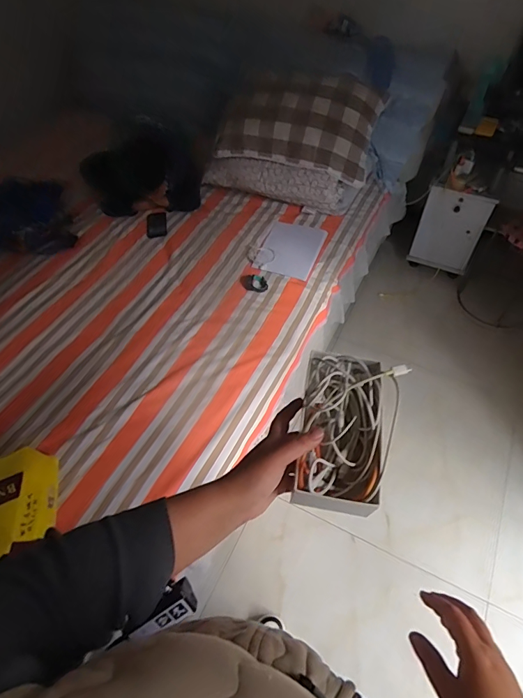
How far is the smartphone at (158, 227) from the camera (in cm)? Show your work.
Edge pixels: (156, 212), (156, 238)
Actual size across the view ≈ 10.8 cm
Apparent size = 238 - 212 = 26 px
Focal length ≈ 400 px
Distance from the camera = focal length · actual size / apparent size = 400 · 10.8 / 26 = 166.2 cm
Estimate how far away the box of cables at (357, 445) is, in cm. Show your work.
Edge pixels: (362, 359), (334, 512)
Actual size across the view ≈ 18.0 cm
Apparent size = √((362 - 334)² + (512 - 359)²) = 156 px
Distance from the camera = focal length · actual size / apparent size = 400 · 18.0 / 156 = 46.2 cm
